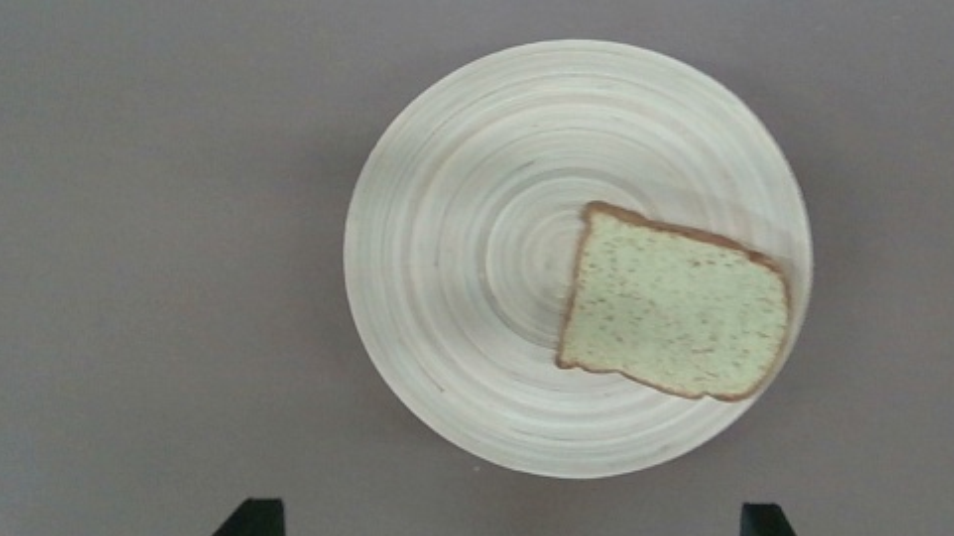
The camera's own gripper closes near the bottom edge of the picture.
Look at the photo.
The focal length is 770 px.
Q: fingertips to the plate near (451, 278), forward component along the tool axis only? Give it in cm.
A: 35.2 cm
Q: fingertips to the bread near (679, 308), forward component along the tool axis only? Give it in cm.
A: 32.7 cm
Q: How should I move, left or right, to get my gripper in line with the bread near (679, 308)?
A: right
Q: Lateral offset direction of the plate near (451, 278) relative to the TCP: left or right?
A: left
